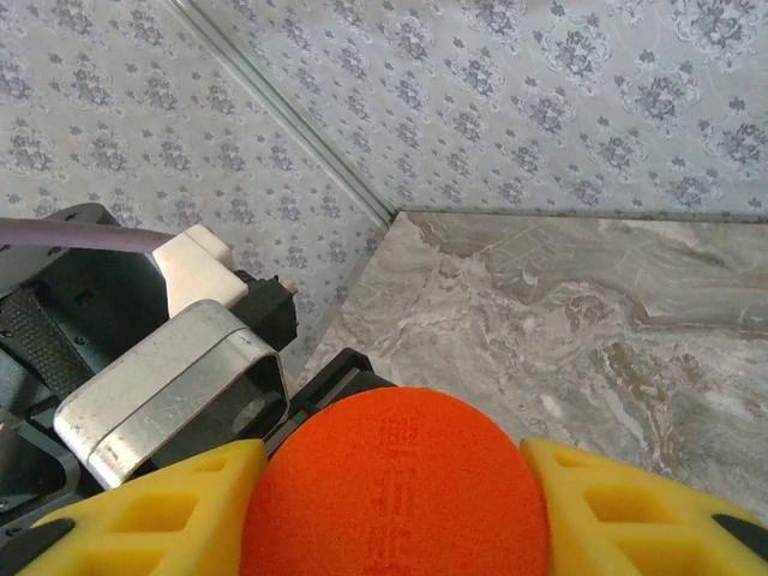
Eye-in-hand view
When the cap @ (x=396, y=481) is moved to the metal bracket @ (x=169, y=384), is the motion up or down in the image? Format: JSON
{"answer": "up"}
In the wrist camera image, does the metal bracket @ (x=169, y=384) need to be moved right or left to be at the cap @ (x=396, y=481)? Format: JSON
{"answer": "right"}
